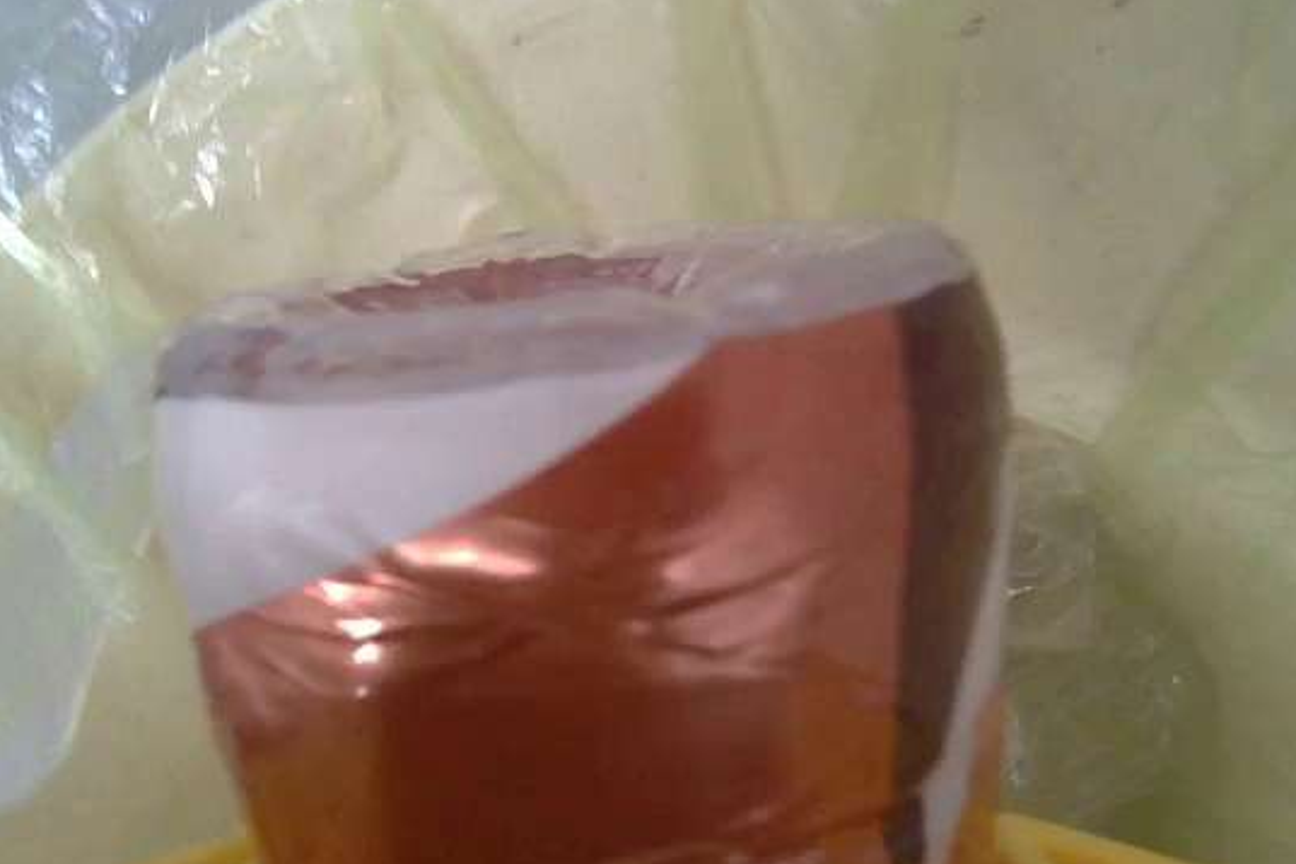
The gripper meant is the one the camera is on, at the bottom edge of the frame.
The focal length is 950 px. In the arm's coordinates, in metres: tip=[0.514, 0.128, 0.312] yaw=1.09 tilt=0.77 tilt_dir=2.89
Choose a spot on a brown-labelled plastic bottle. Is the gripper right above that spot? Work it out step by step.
Brown-labelled plastic bottle: at (606, 734)
Where the gripper would land: (658, 858)
Offset right in the image ≈ 0.004 m
Offset up in the image ≈ 0.010 m
Image right, in the arm's axes = (cos(yaw), sin(yaw)) = (cos(1.09), sin(1.09)) = (0.462, 0.887)
Image up, in the arm's axes = (-sin(yaw), cos(yaw)) = (-0.887, 0.462)
Move = offset right × image right + offset up × image up = 0.004 × (0.462, 0.887) + 0.010 × (-0.887, 0.462) = (-0.007, 0.008) m
Target = tip + move = (0.514, 0.128) + (-0.007, 0.008) = (0.507, 0.136) m
Distance to move = √((-0.007)² + 0.008²) = 0.011 m
Lined up (within 0.02 m)? 0.011 < 0.02, so yes
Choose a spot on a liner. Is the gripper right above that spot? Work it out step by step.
Liner: at (1087, 201)
Where the gripper would land: (658, 858)
Offset right in the image ≈ 0.065 m
Offset up in the image ≈ 0.105 m
Image right, in the arm's axes = (cos(yaw), sin(yaw)) = (cos(1.09), sin(1.09)) = (0.462, 0.887)
Image up, in the arm's axes = (-sin(yaw), cos(yaw)) = (-0.887, 0.462)
Move = offset right × image right + offset up × image up = 0.065 × (0.462, 0.887) + 0.105 × (-0.887, 0.462) = (-0.063, 0.106) m
Target = tip + move = (0.514, 0.128) + (-0.063, 0.106) = (0.451, 0.234) m
Distance to move = √((-0.063)² + 0.106²) = 0.123 m
Lined up (within 0.02 m)? 0.123 ≥ 0.02, so no
